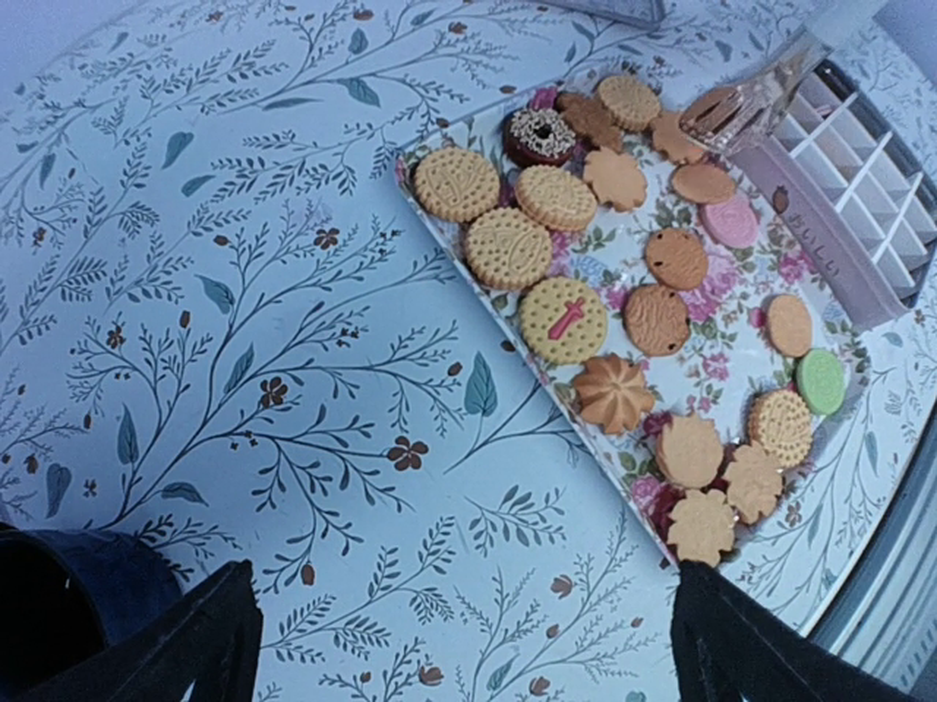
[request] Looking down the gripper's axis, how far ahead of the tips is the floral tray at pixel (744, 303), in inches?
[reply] 8 inches along the approach axis.
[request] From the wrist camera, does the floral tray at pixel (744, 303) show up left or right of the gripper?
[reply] Right, that's it.
